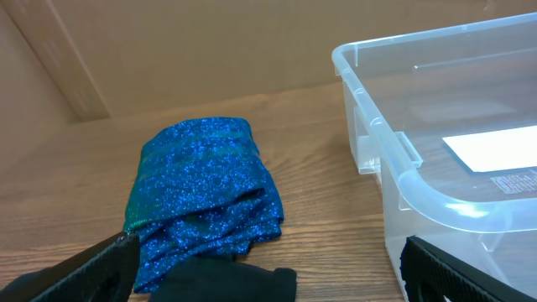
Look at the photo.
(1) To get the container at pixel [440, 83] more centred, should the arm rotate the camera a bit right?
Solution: yes
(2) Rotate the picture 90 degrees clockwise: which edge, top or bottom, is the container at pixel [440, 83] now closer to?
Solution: bottom
